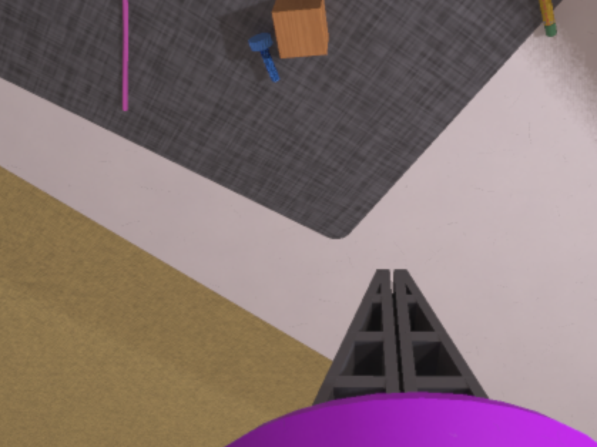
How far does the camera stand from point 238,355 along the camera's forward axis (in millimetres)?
2265

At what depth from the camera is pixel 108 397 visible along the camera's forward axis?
253.5cm

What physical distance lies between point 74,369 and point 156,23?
88.39 inches

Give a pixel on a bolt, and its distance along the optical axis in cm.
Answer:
(262, 49), 43.7 cm

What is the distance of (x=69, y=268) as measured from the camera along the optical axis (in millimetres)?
1986

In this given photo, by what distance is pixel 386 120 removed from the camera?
1.615ft

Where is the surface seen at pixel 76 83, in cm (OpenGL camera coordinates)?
(-19.9, 12.9, -49.7)

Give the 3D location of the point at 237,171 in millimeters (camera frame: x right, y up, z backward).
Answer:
(-61, 54, -548)

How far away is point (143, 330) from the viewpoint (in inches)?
86.53

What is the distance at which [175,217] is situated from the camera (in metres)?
0.597

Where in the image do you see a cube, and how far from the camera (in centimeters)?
(301, 26), 40.2 centimeters

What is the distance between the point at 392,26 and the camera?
431 millimetres

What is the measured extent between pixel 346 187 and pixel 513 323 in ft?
1.022

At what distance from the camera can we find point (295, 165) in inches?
21.14
